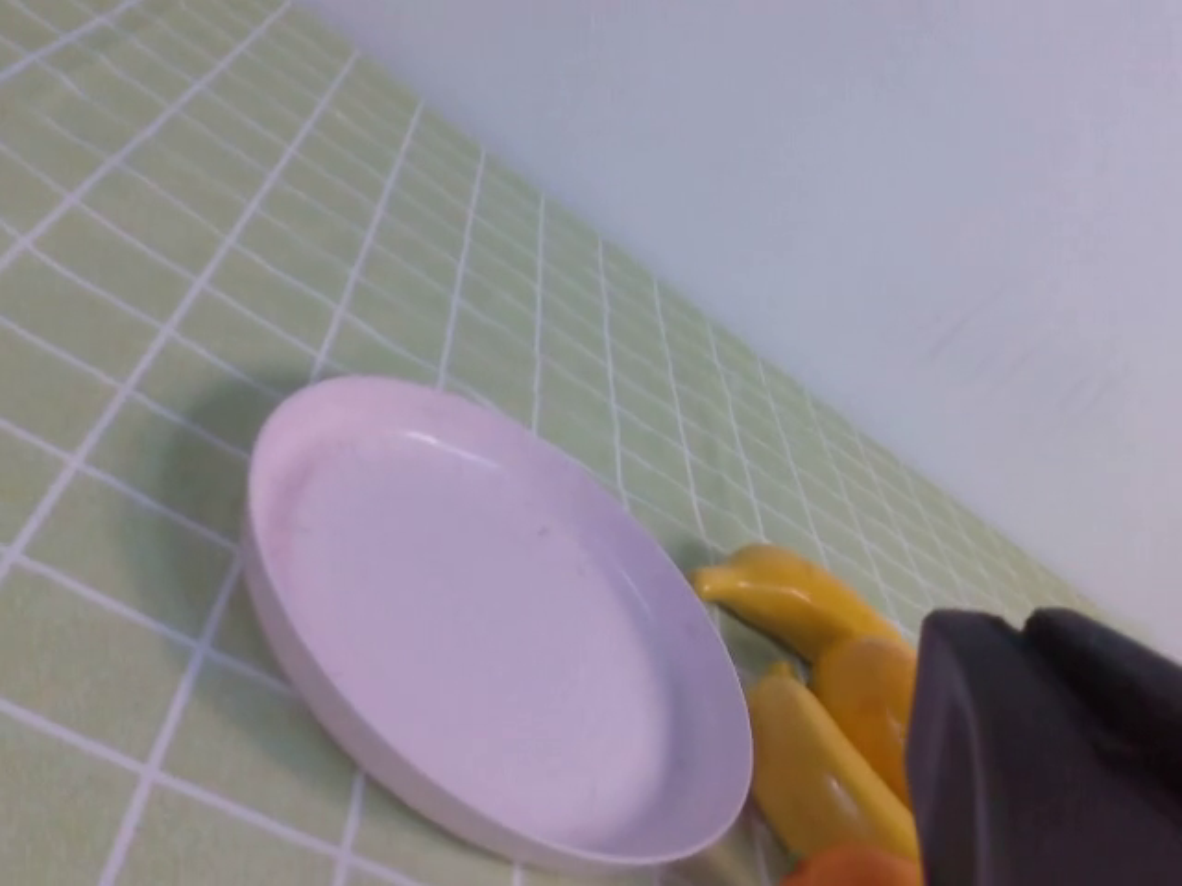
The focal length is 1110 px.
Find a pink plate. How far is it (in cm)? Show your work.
Location: (482, 619)
Edges: (269, 415), (703, 848)
Span in pixels = sqrt((703 - 269)**2 + (848 - 415)**2) = 613 px
True span ~ 17.3 cm
Depth = focal length * true span / span in pixels = 1110 * 17.3 / 613 = 31.3 cm
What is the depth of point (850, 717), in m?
0.406
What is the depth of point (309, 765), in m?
0.265
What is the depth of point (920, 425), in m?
0.842
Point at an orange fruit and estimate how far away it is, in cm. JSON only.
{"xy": [872, 693], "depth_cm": 41.1}
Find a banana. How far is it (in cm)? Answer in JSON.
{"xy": [785, 595], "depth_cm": 47.0}
